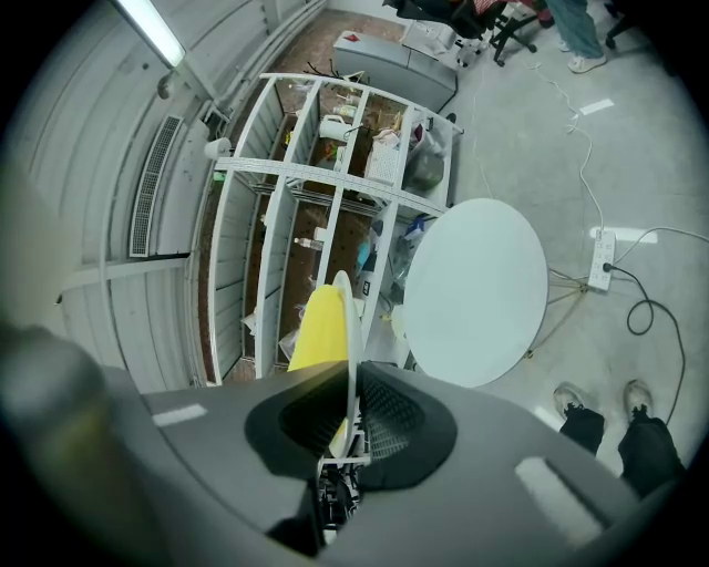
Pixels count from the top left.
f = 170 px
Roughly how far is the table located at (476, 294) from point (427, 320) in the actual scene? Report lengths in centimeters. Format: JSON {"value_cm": 19.1}
